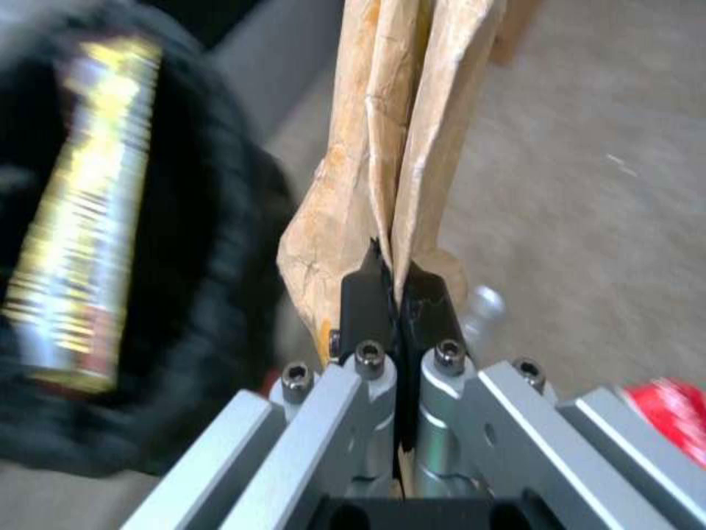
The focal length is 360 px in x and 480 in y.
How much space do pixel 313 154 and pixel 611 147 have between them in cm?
58.7

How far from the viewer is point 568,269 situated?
56.3cm

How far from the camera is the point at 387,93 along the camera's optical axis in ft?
0.387

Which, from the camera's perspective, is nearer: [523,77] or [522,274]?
[522,274]

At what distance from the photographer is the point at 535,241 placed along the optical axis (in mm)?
600

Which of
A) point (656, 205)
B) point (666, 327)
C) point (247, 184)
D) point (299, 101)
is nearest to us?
point (247, 184)

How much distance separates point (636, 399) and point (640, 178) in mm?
325

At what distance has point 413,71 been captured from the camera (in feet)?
0.391

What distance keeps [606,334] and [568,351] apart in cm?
5.7

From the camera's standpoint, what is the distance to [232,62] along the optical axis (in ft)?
2.425

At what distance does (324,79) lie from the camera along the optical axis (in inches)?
37.96

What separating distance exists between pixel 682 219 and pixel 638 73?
308 mm

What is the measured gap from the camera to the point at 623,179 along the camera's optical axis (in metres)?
0.622

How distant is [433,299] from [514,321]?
48.7cm

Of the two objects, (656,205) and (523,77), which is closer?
(656,205)

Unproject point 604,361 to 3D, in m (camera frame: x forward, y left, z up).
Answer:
(0.486, -0.343, -0.096)

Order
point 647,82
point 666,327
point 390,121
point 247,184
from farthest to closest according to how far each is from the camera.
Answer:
point 647,82, point 666,327, point 247,184, point 390,121

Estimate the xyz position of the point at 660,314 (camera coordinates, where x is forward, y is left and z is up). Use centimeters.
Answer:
(50.0, -43.1, -5.0)

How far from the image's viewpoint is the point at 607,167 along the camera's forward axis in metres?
0.640

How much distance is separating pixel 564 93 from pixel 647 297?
15.39 inches

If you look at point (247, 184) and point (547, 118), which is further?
point (547, 118)

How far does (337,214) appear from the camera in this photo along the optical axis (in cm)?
15.0

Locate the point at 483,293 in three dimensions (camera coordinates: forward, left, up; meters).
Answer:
(0.539, -0.195, -0.030)
